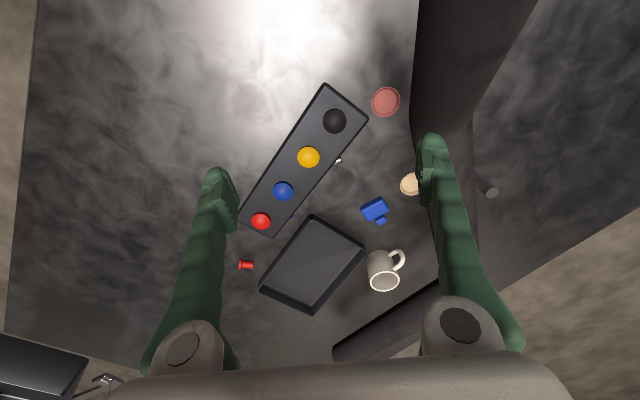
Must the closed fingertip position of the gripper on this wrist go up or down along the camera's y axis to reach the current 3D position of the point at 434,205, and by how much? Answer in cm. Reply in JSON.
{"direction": "down", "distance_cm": 2.3}

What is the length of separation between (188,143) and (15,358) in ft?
2.045

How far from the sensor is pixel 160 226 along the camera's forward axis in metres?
0.571

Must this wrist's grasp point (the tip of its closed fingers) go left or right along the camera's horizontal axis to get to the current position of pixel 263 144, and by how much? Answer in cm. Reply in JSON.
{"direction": "left", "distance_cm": 10.6}

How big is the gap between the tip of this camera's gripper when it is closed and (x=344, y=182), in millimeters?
339

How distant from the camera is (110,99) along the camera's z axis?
1.405 feet

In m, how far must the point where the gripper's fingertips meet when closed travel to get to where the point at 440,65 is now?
0.116

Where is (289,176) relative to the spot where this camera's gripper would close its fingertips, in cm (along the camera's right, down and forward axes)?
(-5.4, -2.0, 26.1)

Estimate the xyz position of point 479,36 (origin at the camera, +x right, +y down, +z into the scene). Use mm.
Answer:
(96, -98, 151)

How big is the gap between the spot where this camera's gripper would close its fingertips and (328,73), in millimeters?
295

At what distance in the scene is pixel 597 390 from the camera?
270.1cm

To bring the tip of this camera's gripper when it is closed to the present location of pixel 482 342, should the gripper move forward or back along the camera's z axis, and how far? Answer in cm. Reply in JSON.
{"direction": "back", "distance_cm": 11.5}

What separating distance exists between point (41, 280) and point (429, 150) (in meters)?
0.983

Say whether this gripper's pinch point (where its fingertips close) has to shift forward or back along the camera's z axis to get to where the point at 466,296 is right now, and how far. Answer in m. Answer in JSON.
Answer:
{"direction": "back", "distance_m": 0.102}

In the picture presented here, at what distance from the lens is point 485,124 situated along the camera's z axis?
0.449 metres

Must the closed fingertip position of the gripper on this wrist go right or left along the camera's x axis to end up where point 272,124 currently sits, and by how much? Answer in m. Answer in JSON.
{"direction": "left", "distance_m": 0.086}

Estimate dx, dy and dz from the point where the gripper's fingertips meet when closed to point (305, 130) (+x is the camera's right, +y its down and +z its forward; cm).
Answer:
(-2.4, -8.9, 21.9)

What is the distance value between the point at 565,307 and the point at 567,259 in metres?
0.570

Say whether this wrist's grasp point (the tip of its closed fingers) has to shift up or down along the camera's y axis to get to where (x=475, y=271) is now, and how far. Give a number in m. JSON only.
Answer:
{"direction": "down", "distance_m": 0.043}

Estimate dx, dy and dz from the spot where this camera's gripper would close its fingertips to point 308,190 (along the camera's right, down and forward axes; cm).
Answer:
(-2.2, 0.3, 27.6)
